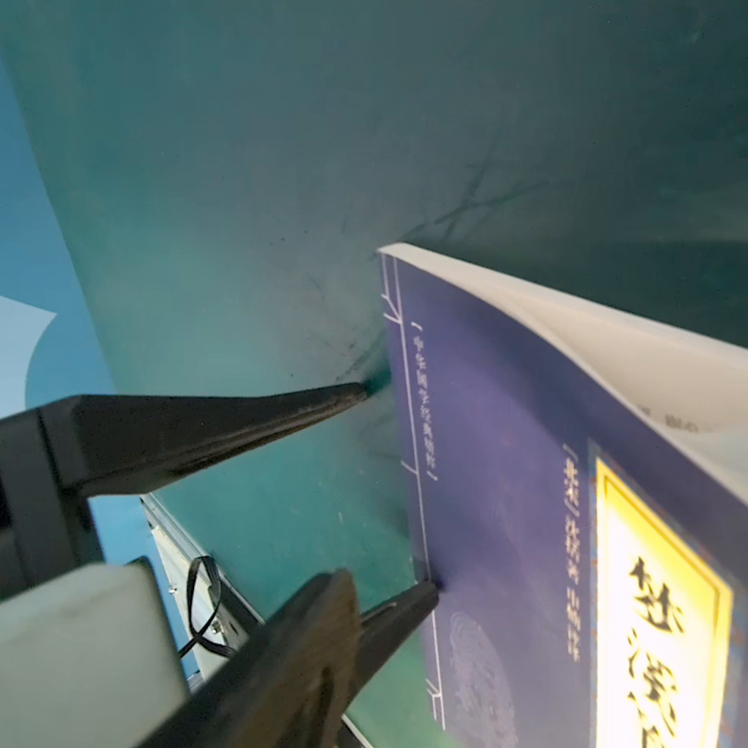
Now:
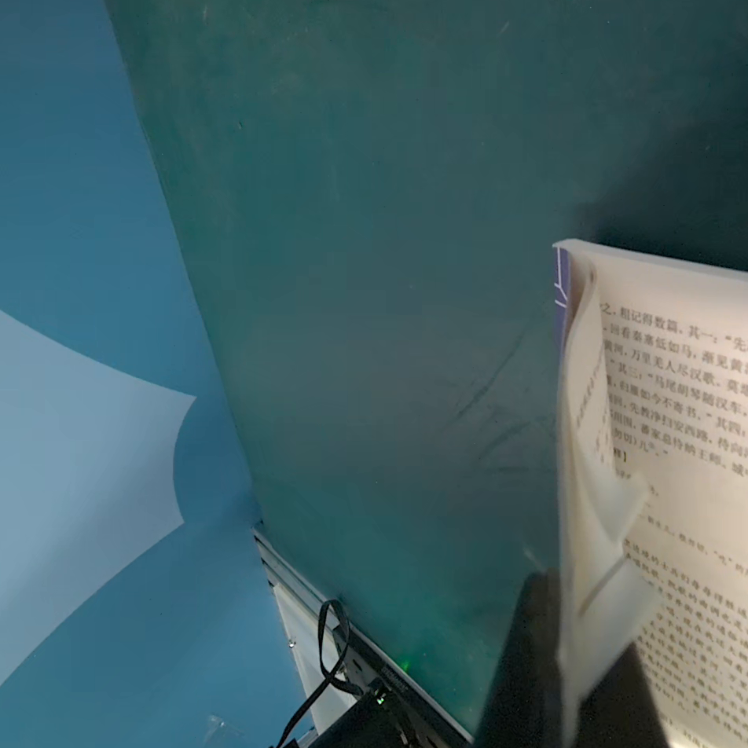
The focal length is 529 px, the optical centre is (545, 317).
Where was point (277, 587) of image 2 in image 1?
[156, 529]
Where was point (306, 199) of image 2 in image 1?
[152, 76]
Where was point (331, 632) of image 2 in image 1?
[205, 588]
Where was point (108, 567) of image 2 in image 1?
out of view
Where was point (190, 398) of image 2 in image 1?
[48, 315]
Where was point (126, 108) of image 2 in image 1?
out of view
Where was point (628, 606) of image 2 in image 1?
moved
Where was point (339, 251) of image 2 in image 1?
[194, 151]
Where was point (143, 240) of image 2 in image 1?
out of view
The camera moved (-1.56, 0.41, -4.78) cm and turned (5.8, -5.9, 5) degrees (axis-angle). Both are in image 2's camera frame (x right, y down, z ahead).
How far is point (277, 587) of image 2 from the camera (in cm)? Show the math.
Same point in image 1: (156, 529)
Lens distortion: small, but non-square pixels can throw off triangulation
Estimated depth ≈ 60.8 cm
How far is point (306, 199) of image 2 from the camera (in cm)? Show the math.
Same point in image 1: (152, 76)
Lens distortion: small, but non-square pixels can throw off triangulation
Estimated depth ≈ 29.8 cm
